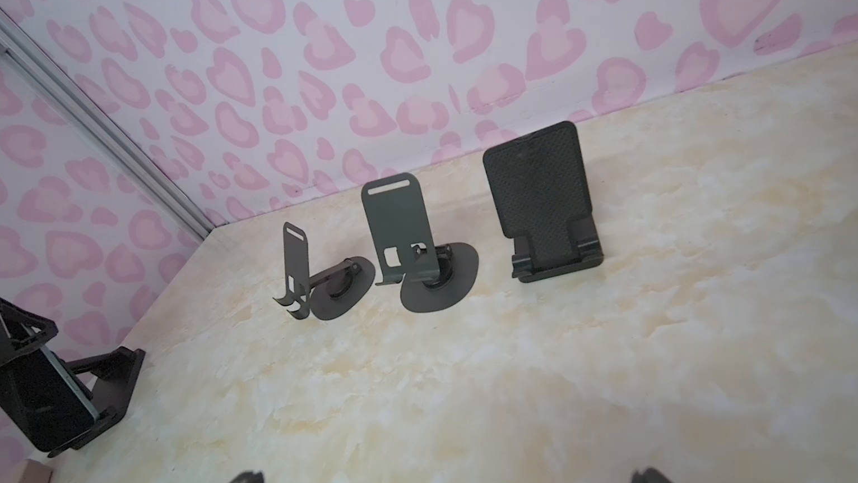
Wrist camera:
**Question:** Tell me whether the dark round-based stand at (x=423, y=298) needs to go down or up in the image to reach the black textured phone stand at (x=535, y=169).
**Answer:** Up.

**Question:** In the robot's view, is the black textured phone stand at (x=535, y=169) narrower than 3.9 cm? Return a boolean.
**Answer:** False

